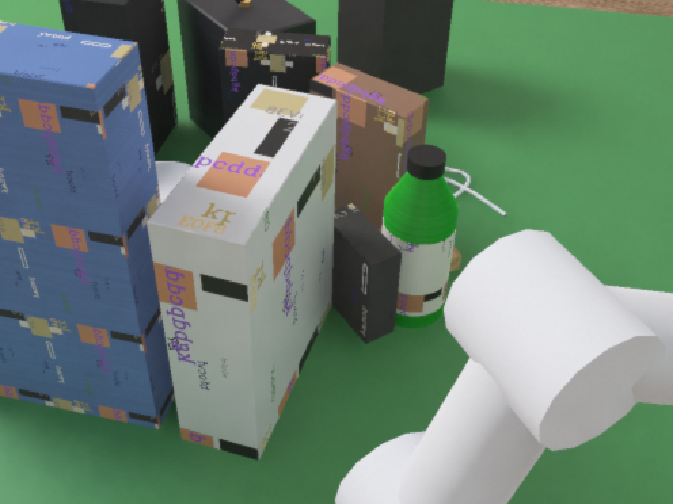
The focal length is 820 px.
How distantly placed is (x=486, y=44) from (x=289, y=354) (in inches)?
25.79

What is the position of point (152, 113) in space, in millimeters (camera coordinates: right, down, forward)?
(-192, -146, 865)

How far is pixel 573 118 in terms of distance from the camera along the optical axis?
3.199ft

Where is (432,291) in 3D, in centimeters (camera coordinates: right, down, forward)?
(8.1, 3.4, 68.7)

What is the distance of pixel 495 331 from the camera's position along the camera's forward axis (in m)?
0.320

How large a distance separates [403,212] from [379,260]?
0.043 metres

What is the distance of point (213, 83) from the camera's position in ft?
2.812

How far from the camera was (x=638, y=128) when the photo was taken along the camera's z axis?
3.161ft

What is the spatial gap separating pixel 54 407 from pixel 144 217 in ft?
0.668

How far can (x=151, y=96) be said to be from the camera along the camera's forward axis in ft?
2.804

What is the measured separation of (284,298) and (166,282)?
94mm

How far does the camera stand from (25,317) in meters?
0.578

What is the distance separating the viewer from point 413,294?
0.685m

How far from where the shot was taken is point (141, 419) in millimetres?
626

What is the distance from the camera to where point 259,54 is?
71.3 cm

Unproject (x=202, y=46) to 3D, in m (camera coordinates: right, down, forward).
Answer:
(-0.137, -0.211, 0.844)

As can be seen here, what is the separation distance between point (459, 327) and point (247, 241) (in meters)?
0.171
